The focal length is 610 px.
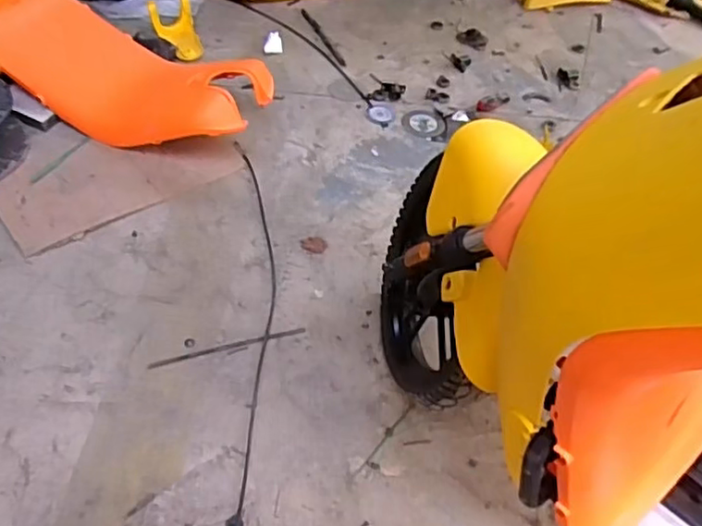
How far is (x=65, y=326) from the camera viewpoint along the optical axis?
40.21 inches

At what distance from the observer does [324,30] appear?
1.834 meters

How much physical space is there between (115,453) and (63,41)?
1.077 meters

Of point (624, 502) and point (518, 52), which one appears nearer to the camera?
point (624, 502)

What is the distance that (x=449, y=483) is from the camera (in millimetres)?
954

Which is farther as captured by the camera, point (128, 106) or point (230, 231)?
point (128, 106)

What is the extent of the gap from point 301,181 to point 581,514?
2.974 feet

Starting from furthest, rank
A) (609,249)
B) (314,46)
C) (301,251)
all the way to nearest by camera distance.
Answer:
(314,46) > (301,251) > (609,249)

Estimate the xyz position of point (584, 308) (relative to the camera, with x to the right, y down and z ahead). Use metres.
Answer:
(0.169, 0.034, 0.465)

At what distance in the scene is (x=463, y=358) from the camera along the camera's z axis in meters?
0.772

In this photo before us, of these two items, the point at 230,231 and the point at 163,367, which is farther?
the point at 230,231

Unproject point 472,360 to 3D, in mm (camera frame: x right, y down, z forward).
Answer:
(146, 122, 766)

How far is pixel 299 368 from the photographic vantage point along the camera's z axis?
3.436ft

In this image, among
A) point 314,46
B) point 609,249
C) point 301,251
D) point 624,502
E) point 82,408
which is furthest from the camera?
point 314,46

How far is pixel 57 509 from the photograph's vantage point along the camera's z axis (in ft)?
2.699

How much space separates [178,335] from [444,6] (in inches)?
60.63

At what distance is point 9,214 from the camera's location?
116.9 cm

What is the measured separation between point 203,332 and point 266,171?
0.456 meters

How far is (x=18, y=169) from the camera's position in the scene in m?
1.265

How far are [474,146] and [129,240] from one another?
2.365ft

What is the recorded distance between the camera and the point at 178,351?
40.47 inches

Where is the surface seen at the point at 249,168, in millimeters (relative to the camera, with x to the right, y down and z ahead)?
(-233, -211, 1372)

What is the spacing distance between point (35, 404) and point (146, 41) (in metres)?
1.081
